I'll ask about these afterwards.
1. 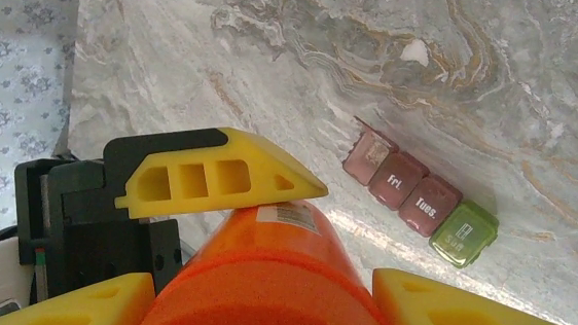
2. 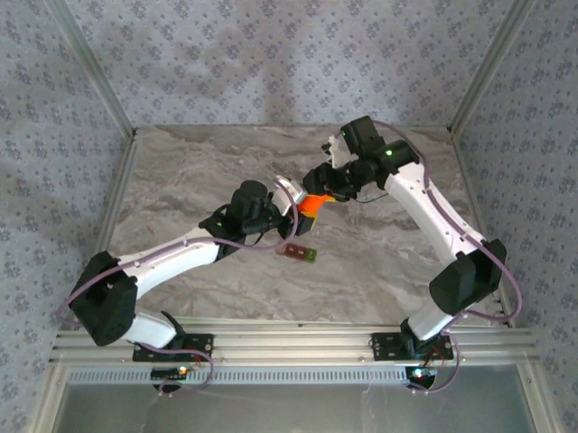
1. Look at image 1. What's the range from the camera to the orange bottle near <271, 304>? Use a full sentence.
The estimated depth of the orange bottle near <271, 304> from the camera is 2.5 inches.
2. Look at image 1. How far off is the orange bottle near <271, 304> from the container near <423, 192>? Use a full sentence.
Taking depth into account, the container near <423, 192> and the orange bottle near <271, 304> are 10.0 inches apart.
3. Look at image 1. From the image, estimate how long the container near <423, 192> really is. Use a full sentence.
The estimate for the length of the container near <423, 192> is 1.7 inches.
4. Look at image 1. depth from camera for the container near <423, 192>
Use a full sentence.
Along the camera's viewing axis, the container near <423, 192> is 11.3 inches out.
